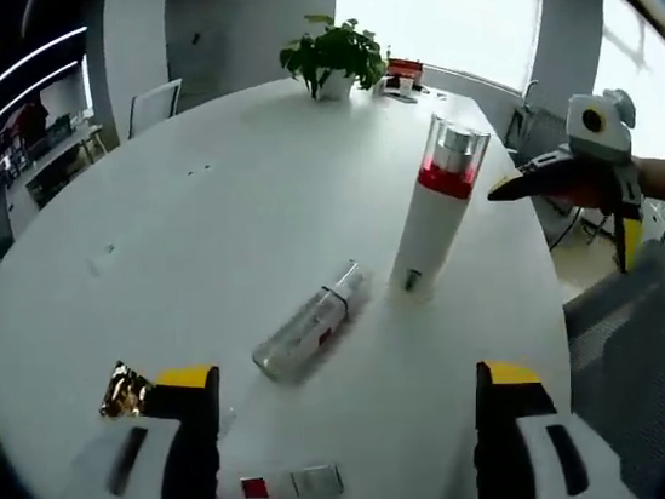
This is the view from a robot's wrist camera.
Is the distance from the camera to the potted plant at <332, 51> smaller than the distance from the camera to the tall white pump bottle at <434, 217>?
No.

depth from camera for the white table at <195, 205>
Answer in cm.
Roughly 33.5 centimetres.

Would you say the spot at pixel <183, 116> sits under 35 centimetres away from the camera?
No.

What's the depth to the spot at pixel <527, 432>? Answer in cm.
Roughly 4.1 centimetres.

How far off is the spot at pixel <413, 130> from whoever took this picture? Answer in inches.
Roughly 23.5 inches.

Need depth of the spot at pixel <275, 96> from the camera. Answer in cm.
Roughly 87.3 centimetres.

